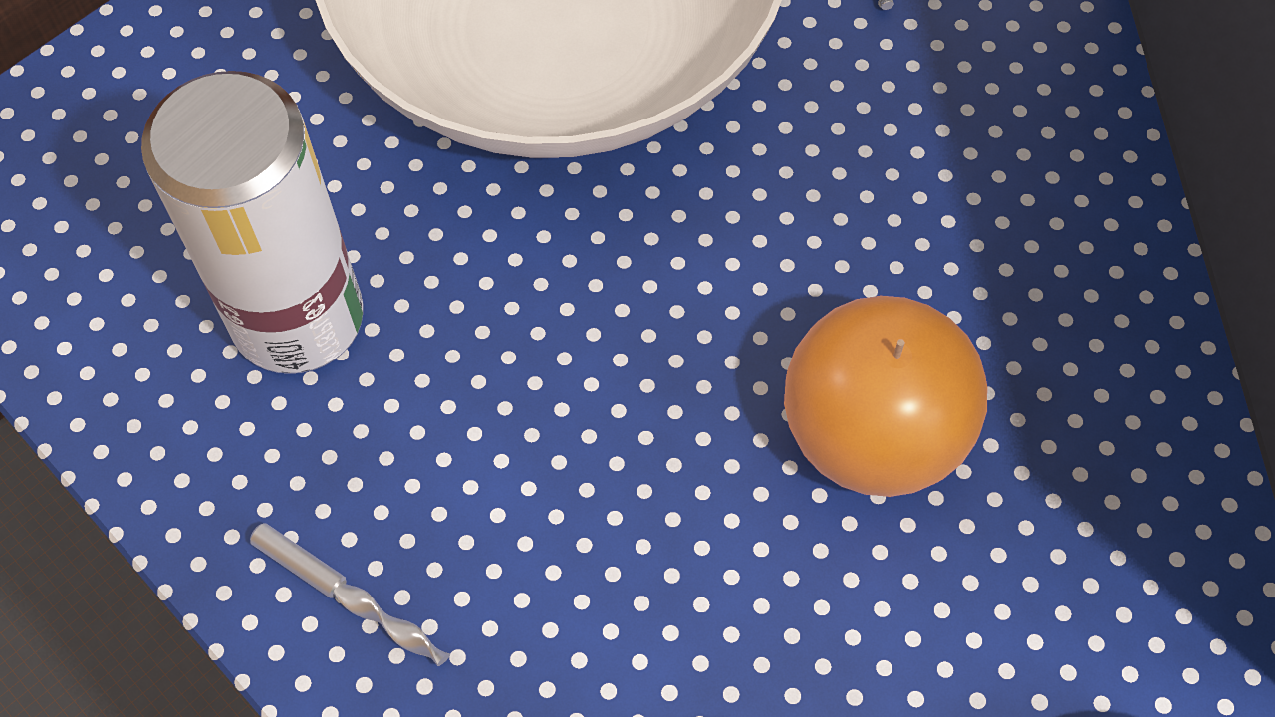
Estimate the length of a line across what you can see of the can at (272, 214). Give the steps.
Real size ≈ 5.2 cm
Edge pixels: (190, 256), (325, 188)
Size in pixels = √((325 − 190)² + (256 − 188)²) = 151 px
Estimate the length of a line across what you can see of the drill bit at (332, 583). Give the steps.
Real size ≈ 8.7 cm
Edge pixels: (254, 530), (444, 660)
Size in pixels = √((444 − 254)² + (660 − 530)²) = 230 px
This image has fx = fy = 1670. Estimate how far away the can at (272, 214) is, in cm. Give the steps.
Distance from the camera = focal length × real size ÷ size in pixels = 1670 × 5.2 ÷ 151 = 57.5 cm
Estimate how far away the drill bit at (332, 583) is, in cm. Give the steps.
Distance from the camera = focal length × real size ÷ size in pixels = 1670 × 8.7 ÷ 230 = 63.2 cm
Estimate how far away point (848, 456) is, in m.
0.59
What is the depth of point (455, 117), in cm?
68.7
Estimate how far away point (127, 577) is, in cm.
143.5
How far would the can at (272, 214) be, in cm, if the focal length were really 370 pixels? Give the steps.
Distance from the camera = focal length × real size ÷ size in pixels = 370 × 5.2 ÷ 151 = 12.7 cm
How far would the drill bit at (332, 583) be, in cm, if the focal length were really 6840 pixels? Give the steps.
Distance from the camera = focal length × real size ÷ size in pixels = 6840 × 8.7 ÷ 230 = 258.7 cm
